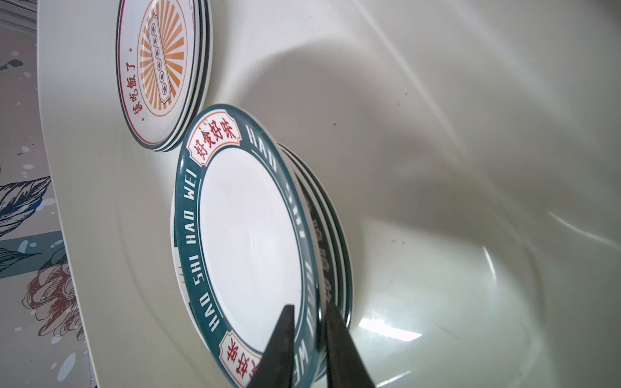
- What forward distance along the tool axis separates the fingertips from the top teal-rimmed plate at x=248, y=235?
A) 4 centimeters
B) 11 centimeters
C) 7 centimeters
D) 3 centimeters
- C
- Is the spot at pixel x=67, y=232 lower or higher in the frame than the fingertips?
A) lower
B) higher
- B
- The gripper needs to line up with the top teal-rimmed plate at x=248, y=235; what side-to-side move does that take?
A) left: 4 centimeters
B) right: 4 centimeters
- A
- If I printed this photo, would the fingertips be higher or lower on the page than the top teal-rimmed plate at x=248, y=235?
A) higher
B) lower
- B
